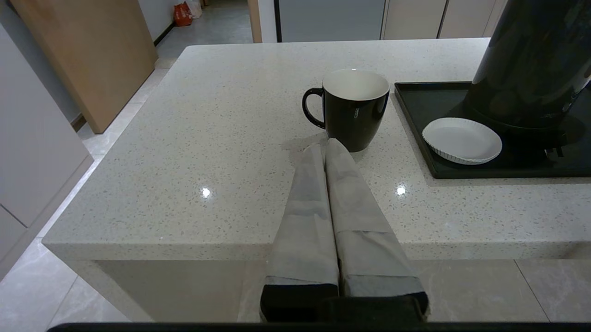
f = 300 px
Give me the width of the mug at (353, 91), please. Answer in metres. 0.098 m
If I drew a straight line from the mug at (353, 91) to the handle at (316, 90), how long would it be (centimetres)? 6.4 cm
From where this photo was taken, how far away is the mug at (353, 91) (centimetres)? 45.4 cm
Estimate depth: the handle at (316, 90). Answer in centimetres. 42.7 cm
